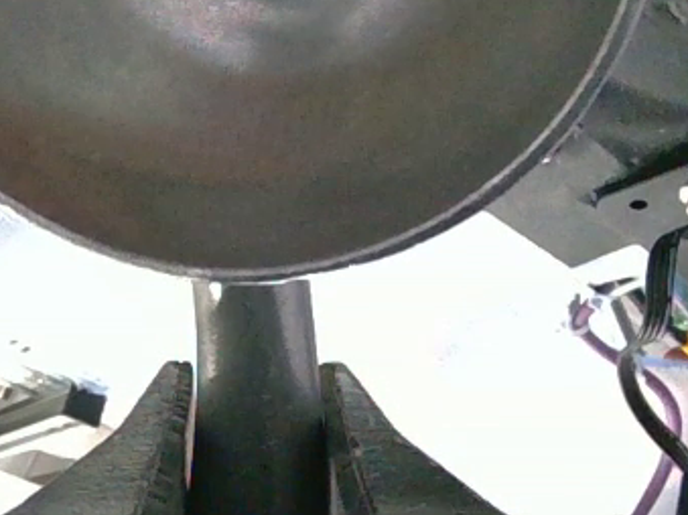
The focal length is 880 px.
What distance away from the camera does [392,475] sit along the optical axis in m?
0.09

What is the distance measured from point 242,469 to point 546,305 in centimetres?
30.5

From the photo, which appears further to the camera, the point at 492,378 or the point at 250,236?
the point at 492,378

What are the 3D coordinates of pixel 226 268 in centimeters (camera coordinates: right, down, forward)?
(-1.3, 0.1, 9.7)

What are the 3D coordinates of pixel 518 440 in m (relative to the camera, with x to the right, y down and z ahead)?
(0.106, 0.114, 0.552)

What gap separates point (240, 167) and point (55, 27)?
1.11 inches

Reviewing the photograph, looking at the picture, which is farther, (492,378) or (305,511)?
(492,378)

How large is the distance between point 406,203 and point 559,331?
34.0 cm

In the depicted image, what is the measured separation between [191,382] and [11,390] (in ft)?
2.15

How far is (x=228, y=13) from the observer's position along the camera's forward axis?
0.11 m

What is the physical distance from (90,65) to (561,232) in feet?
0.87

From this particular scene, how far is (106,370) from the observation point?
0.58 m

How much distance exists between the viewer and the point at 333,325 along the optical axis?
1.510 feet

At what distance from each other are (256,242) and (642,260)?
0.934ft

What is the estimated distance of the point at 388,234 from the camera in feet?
0.31

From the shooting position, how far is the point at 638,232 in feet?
1.10

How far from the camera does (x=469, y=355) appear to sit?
460mm

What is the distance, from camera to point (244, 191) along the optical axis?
0.11 m

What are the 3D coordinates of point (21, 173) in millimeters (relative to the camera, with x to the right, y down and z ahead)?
(-36, -9, 95)

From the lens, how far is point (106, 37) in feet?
0.35
